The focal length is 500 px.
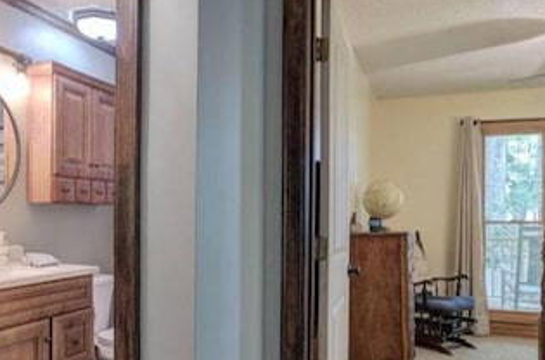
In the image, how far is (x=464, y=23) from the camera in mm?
3347

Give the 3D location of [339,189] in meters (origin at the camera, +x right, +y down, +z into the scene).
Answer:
(0.27, 0.05, 2.09)

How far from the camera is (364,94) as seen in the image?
4644 millimetres

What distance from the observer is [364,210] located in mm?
3910

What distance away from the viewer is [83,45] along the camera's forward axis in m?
3.36

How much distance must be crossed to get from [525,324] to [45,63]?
15.8ft

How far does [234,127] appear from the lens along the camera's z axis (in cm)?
154

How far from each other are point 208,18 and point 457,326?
14.5ft

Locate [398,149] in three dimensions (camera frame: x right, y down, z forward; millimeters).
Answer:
(1343, -306, 5499)

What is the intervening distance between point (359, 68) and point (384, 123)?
1410 millimetres

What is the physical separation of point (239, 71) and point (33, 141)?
1.82 metres

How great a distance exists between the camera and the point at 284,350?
168 centimetres

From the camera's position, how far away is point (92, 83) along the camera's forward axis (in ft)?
10.7

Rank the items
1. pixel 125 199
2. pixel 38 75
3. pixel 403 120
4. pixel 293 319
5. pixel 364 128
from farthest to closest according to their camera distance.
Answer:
pixel 403 120 → pixel 364 128 → pixel 38 75 → pixel 293 319 → pixel 125 199

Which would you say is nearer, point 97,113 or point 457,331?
point 97,113

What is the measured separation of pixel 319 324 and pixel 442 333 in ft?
10.5

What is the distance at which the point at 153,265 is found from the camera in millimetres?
1299

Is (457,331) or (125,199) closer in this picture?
(125,199)

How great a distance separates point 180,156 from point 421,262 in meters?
4.39

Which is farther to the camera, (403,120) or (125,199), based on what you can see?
(403,120)

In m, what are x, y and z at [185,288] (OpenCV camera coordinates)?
(-0.23, 0.28, 1.26)

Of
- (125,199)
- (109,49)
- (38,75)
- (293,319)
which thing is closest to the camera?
(125,199)

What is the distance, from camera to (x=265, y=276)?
1.71m
